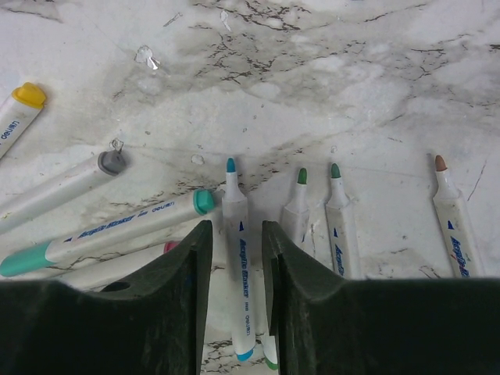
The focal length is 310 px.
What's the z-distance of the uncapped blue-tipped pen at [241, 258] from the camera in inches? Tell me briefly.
6.2 in.
